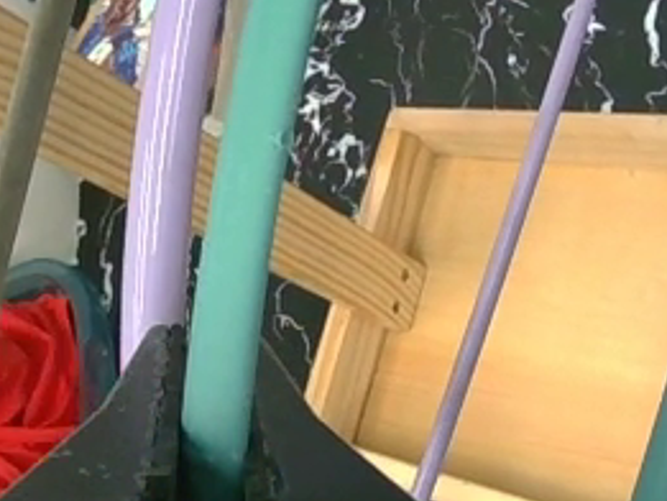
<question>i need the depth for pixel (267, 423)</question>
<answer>10.6cm</answer>
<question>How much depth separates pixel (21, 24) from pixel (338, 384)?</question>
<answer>25.1cm</answer>
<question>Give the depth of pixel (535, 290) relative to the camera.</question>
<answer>63.3cm</answer>
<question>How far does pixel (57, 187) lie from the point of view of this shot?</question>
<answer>89.2cm</answer>
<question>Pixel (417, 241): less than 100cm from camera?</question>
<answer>yes</answer>
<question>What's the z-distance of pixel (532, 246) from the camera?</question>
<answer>64.1cm</answer>
